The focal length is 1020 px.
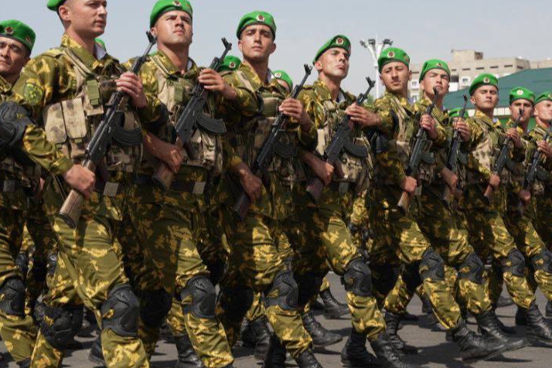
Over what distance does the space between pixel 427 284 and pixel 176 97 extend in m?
2.84

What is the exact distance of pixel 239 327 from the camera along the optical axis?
7142 mm

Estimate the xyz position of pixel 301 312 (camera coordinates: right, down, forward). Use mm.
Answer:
(198, 980, 7808)

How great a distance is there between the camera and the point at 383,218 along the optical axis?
27.2 ft

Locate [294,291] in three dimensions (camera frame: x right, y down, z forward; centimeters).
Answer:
(11, 67, 641)

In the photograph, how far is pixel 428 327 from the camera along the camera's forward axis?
34.9ft

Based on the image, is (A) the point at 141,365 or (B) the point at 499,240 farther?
(B) the point at 499,240

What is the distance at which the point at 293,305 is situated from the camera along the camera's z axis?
6.36m

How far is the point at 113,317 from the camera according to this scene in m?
5.09

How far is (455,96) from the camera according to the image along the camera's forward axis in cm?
3957

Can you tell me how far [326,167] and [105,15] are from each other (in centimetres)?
228

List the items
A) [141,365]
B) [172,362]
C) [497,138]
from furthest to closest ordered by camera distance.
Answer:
[497,138] > [172,362] > [141,365]

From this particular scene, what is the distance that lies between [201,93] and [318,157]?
1.69 m

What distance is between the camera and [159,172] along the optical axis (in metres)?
5.68

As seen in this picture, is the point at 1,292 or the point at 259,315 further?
the point at 259,315

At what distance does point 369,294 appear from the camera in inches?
280

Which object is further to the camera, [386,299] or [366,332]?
[386,299]

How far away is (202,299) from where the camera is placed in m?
5.56

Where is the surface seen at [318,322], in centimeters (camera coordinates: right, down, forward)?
(44, 144, 1061)

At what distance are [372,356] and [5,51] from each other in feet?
12.1

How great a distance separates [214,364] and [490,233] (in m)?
4.74

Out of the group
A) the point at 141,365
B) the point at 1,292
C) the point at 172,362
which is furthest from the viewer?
the point at 172,362

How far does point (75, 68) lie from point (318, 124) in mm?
2619
